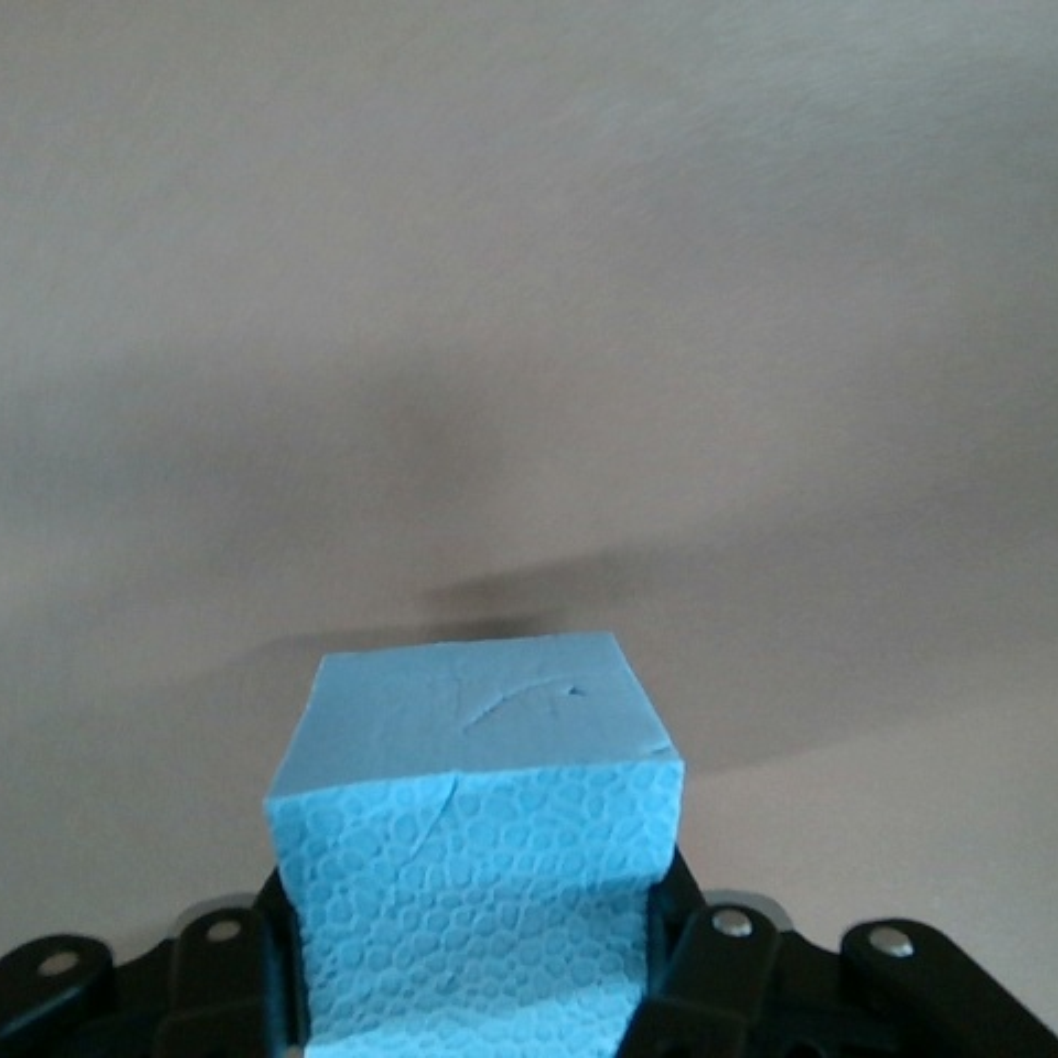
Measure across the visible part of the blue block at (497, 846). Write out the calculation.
Physical span ≈ 5.7 cm
Endpoints: (276, 846), (673, 846)
Span in pixels = 673 − 276 = 397 px
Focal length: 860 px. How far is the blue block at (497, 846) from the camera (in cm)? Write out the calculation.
Depth = focal length × physical span / span in pixels = 860 × 5.7 / 397 = 12.3 cm
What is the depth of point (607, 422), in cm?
19.3
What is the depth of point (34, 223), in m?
0.173
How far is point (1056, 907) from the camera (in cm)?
24.7
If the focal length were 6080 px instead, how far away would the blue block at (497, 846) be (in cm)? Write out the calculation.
Depth = focal length × physical span / span in pixels = 6080 × 5.7 / 397 = 87.3 cm
